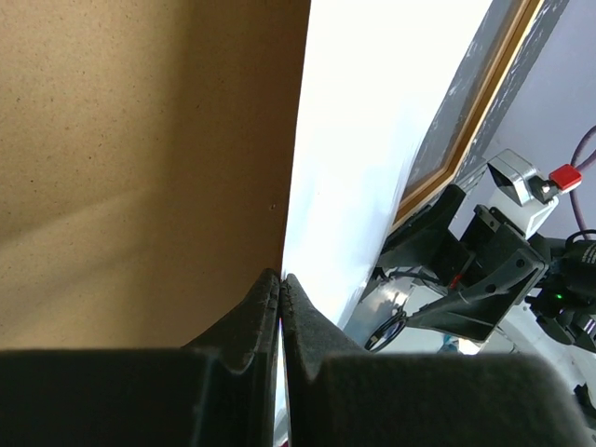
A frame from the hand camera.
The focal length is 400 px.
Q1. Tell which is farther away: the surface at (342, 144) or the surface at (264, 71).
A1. surface at (342, 144)

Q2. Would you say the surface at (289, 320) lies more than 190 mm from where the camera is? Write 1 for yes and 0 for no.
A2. 0

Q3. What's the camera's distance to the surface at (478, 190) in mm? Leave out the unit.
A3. 836

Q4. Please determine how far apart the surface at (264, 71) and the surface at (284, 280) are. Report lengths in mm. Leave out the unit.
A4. 96

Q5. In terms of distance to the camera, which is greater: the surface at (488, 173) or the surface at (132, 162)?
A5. surface at (488, 173)

